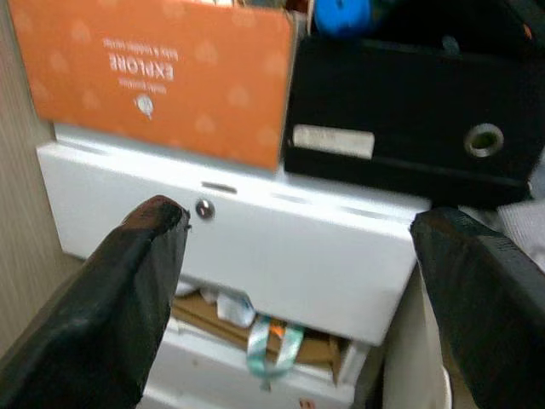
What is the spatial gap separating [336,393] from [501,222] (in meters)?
0.359

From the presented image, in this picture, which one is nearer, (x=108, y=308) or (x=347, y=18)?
(x=108, y=308)

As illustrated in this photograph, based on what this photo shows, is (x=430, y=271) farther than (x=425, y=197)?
No

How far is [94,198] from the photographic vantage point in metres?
0.412

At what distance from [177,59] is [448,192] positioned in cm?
27.5

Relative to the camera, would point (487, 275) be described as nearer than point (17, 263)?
Yes

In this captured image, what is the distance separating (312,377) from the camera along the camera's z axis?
50.0cm

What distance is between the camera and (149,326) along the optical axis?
7.1 centimetres

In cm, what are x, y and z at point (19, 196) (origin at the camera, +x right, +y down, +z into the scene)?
(-29.9, -0.4, 40.2)

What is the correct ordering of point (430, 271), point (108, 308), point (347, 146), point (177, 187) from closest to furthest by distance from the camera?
point (108, 308) < point (430, 271) < point (347, 146) < point (177, 187)

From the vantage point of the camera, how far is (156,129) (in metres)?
0.365

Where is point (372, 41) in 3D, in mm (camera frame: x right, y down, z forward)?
(76, -122, 264)

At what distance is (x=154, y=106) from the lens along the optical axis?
1.154 feet

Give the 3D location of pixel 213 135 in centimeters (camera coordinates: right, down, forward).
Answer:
(-6.1, -6.6, 35.1)

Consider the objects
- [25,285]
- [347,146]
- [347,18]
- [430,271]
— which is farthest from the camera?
[25,285]

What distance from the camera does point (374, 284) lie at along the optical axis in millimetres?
359

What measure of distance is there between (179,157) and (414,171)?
24.4cm

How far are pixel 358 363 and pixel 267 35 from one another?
428 millimetres

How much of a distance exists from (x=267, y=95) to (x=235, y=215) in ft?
0.422

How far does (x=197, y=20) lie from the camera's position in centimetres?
30.1

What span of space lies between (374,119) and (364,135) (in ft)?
0.052

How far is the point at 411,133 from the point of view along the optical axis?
0.937 feet

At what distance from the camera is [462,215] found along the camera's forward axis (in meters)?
0.087
